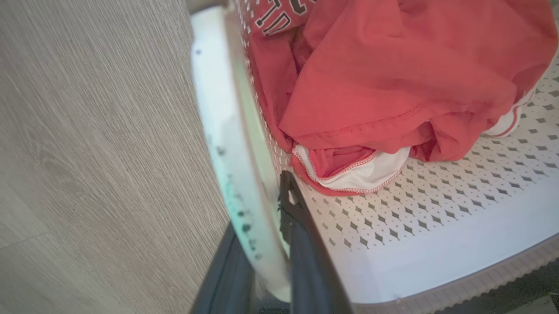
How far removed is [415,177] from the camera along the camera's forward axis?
192mm

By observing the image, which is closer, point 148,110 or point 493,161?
point 493,161

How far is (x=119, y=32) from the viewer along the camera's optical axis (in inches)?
8.40

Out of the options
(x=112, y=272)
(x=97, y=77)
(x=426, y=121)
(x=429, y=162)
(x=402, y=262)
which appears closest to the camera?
(x=402, y=262)

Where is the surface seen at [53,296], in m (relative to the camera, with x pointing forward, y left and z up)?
(0.320, 0.367, -0.243)

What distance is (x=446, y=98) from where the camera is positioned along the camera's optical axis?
14.0 centimetres

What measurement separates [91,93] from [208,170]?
150mm

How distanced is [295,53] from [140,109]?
0.18 meters

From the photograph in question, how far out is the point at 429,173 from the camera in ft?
0.62

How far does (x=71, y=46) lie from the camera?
210mm

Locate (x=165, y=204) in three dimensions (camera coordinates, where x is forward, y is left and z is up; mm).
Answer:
(278, 148, -73)

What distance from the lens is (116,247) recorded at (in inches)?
11.64

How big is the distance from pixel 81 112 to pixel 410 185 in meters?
0.35

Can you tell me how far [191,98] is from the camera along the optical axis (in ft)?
0.78

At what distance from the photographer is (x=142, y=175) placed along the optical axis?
0.26m

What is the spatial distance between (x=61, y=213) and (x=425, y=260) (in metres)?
0.41

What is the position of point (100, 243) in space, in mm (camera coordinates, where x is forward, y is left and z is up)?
(290, 250, -133)

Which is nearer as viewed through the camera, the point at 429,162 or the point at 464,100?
the point at 464,100

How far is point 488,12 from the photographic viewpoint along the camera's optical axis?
0.460ft

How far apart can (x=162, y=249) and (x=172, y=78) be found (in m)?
0.24

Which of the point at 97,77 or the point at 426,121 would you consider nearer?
the point at 426,121

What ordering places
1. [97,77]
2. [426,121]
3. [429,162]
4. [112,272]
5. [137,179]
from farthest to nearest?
[112,272], [137,179], [97,77], [429,162], [426,121]

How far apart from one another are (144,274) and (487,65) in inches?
18.43
